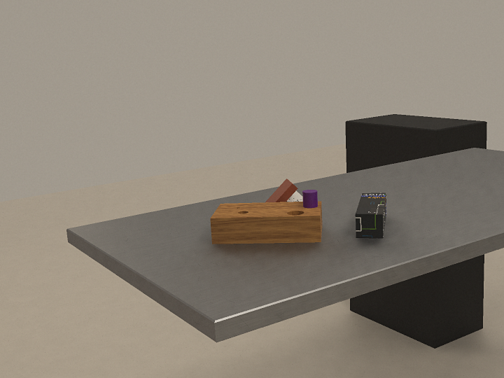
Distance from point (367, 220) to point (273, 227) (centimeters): 16.0
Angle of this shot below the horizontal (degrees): 12
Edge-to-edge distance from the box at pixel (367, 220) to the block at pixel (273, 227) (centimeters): 5.9
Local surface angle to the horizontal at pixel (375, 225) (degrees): 90
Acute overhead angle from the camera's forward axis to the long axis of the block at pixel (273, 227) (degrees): 82
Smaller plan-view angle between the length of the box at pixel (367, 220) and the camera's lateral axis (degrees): 77
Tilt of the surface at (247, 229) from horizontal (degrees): 90
